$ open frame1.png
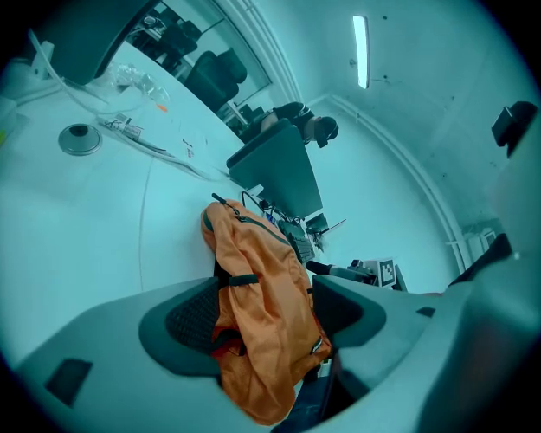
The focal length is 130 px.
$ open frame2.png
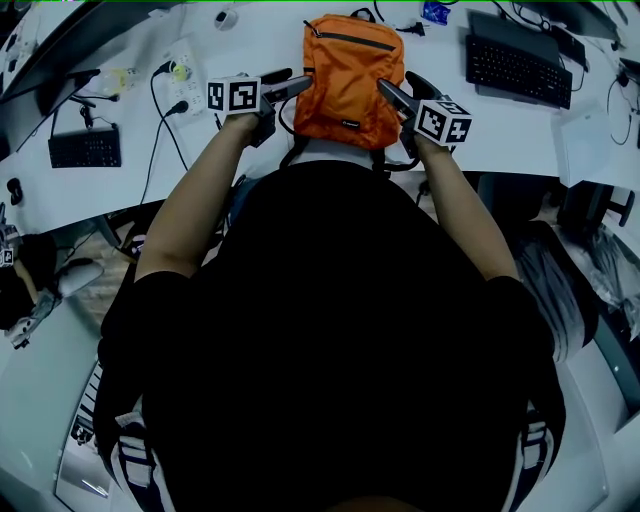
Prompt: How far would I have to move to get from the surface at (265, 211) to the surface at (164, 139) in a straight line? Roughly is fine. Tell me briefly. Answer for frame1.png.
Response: Approximately 397 mm.

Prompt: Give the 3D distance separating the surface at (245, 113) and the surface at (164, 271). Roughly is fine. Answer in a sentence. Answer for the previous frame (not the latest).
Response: It comes to 3299 mm.

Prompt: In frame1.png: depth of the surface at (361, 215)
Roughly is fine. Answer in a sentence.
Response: I'd say 1810 mm.

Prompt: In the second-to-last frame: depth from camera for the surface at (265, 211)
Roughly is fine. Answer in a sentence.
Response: It's about 516 mm away.

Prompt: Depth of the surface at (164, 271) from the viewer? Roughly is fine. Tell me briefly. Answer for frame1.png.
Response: Close to 118 mm.

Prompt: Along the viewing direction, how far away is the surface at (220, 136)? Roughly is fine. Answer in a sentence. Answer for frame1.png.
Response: The surface at (220, 136) sits about 529 mm away.

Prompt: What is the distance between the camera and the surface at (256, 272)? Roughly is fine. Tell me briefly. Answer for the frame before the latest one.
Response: Looks like 144 mm.

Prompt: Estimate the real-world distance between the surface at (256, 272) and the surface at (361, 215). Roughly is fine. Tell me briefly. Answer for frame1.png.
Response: ~2197 mm

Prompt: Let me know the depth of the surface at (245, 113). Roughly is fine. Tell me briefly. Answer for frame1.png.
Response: 2419 mm from the camera.

